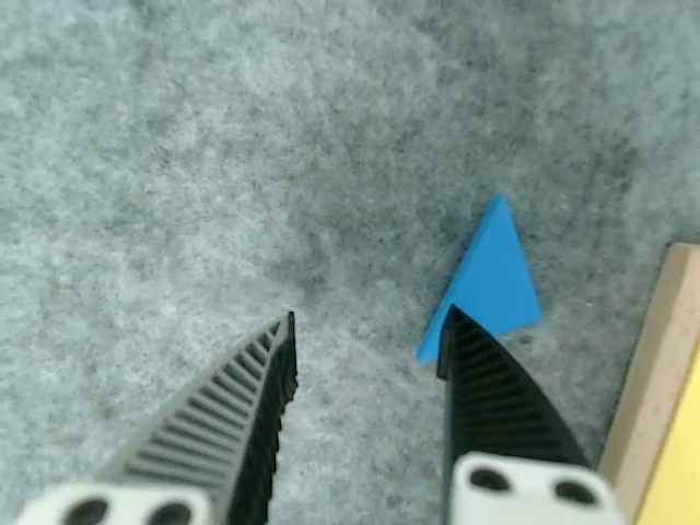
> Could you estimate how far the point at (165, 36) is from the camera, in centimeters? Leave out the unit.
11.7
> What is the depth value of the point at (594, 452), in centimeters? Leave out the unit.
15.2
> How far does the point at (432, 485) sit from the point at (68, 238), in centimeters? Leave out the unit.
12.6
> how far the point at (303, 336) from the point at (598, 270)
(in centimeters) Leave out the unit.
8.4
